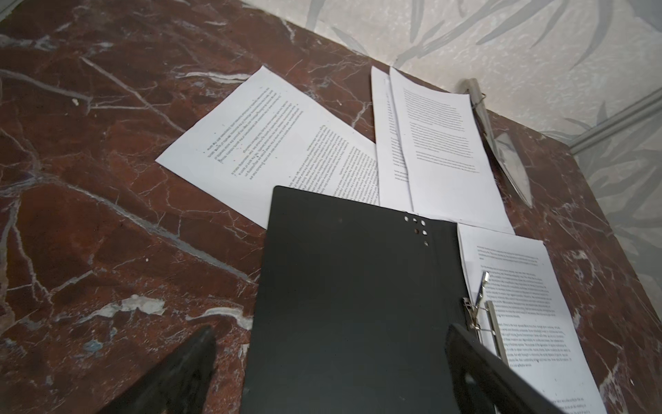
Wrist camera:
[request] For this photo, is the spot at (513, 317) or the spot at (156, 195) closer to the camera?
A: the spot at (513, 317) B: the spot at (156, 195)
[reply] B: the spot at (156, 195)
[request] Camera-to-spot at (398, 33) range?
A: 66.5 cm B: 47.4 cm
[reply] B: 47.4 cm
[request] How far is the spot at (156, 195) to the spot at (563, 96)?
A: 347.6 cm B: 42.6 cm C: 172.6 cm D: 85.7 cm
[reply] D: 85.7 cm
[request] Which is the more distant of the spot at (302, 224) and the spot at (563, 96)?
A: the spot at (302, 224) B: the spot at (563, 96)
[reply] B: the spot at (563, 96)
